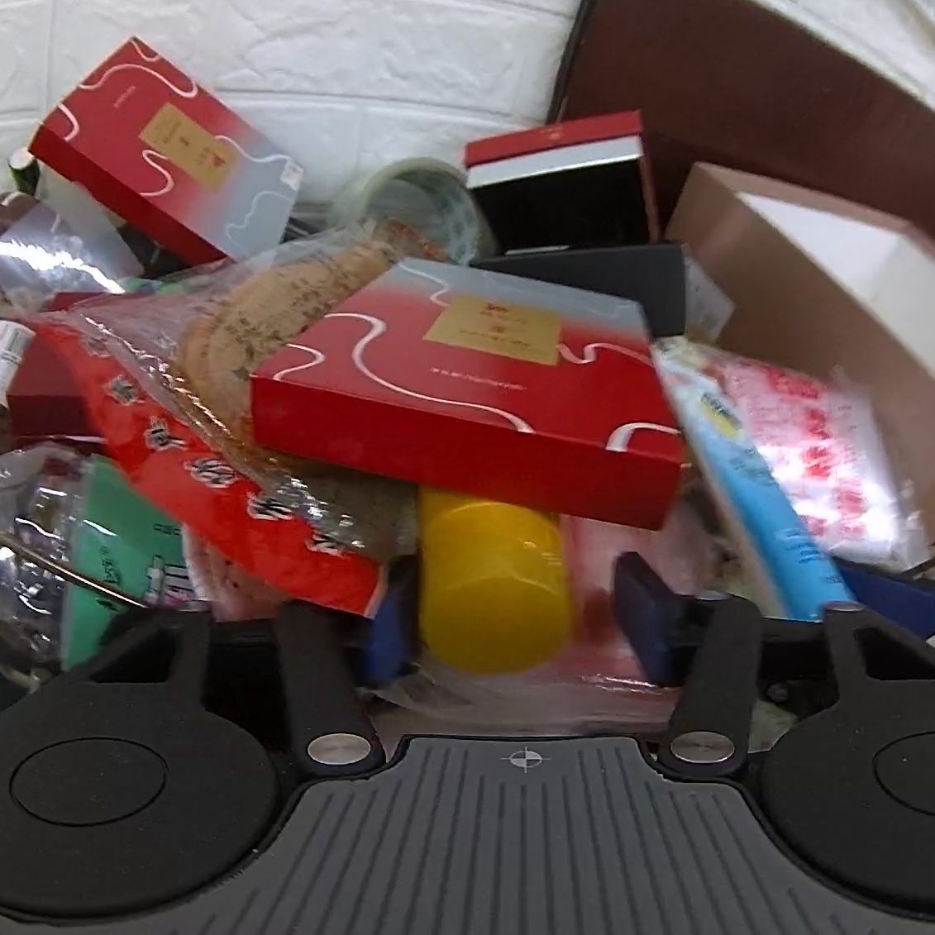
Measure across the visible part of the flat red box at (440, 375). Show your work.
Actual size ≈ 9.9 cm
Edge pixels: (290, 344), (676, 424)
Size in the image = √((676 - 290)² + (424 - 344)²) = 394 px
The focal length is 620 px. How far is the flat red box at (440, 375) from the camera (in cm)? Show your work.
Depth = focal length × actual size / size in the image = 620 × 9.9 / 394 = 15.6 cm
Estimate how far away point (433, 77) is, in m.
0.331
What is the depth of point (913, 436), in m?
0.252
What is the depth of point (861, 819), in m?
0.045
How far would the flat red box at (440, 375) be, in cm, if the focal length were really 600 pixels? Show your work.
Depth = focal length × actual size / size in the image = 600 × 9.9 / 394 = 15.1 cm
